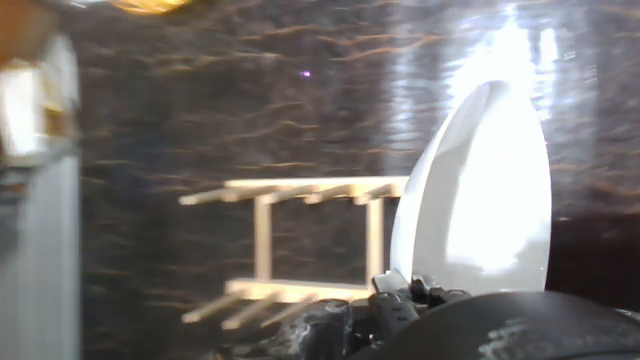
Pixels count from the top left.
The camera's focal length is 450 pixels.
Prompt: Now find how far point (109,220) is from the rack @ (299,240).
Response: Best guess: 0.279 metres.

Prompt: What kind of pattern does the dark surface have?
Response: Wavy, lighter brown streaks

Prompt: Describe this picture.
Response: A black gripper holds a shiny white dish over a dark surface, next to a pale wooden rack with pegs.

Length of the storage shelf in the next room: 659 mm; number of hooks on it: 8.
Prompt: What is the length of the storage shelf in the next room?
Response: The storage shelf in the next room is 659 mm long.

Prompt: How far into the scene is point (109,220), counting from the camera?
Response: About 0.607 metres.

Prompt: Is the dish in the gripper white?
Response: Yes, the dish is white.

